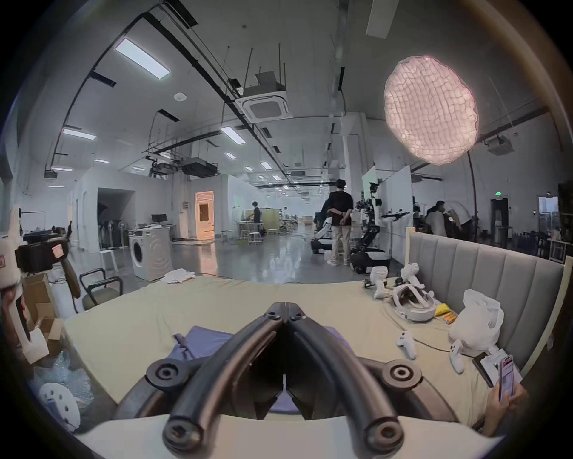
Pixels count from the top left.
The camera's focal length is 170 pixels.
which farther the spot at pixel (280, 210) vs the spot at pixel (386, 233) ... The spot at pixel (280, 210).
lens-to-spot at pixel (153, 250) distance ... 2.15 meters.
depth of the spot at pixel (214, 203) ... 7.22 meters.
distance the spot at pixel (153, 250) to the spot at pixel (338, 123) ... 7.56 meters.
